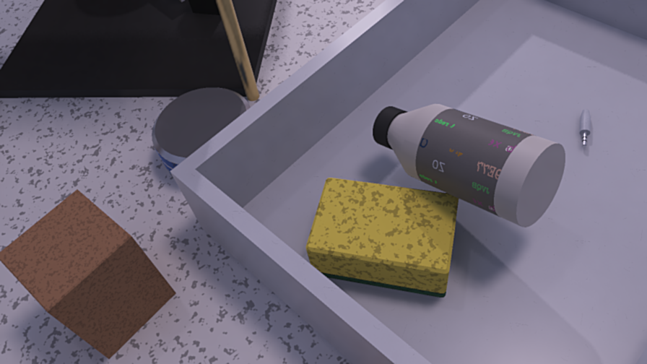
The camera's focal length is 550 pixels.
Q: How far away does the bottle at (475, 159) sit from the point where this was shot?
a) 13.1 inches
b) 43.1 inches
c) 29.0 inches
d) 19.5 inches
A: a
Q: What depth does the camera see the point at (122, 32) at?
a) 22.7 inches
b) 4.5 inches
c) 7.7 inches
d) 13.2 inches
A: a
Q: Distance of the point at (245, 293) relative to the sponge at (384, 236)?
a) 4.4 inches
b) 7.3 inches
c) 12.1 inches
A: a
